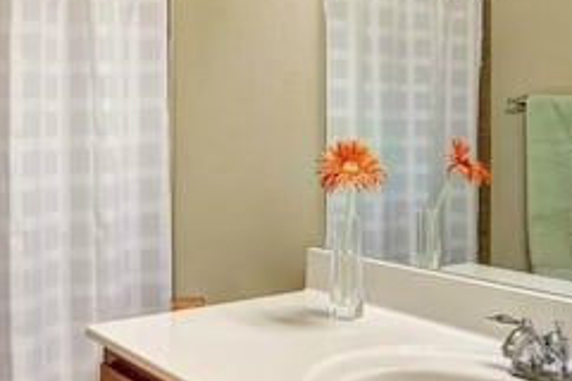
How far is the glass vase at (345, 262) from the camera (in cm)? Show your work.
Endpoints: (343, 188), (347, 320)
Actual size ≈ 25.1 cm
Apparent size = sqrt((347 - 343)^2 + (320 - 188)^2) = 132 px
Focal length ≈ 730 px
Depth = focal length * actual size / apparent size = 730 * 25.1 / 132 = 138.8 cm
